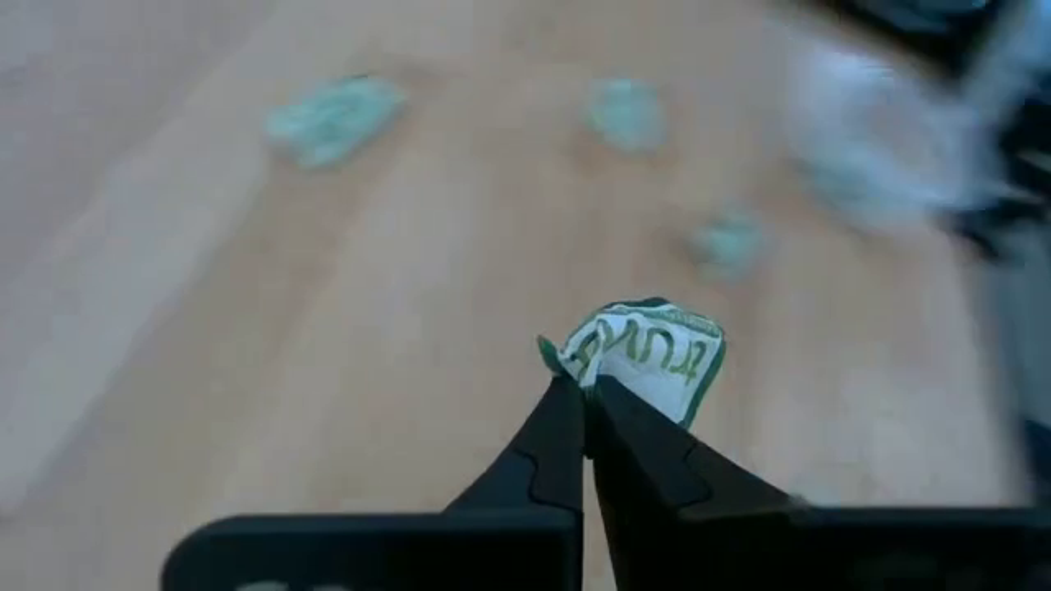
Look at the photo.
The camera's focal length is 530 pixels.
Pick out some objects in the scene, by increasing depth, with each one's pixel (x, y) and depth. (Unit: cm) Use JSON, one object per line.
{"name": "light green wrapped candy", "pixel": [322, 130], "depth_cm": 24.5}
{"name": "light green wrapped candy", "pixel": [628, 114], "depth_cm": 31.8}

